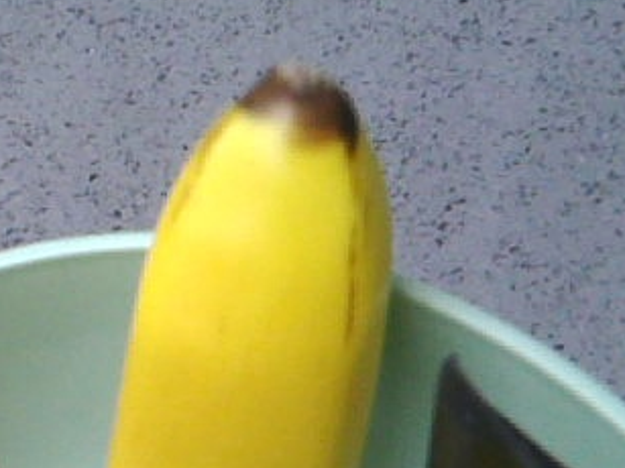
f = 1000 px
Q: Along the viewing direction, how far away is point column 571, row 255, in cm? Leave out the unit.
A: 28.2
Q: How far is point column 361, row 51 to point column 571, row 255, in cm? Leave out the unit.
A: 9.3
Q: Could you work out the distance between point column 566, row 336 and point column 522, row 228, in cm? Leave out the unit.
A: 3.4
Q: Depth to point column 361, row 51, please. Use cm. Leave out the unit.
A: 32.4
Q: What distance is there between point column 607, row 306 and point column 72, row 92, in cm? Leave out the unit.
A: 17.3
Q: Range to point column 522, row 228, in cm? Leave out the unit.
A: 28.7
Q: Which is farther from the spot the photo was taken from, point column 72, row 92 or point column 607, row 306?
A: point column 72, row 92
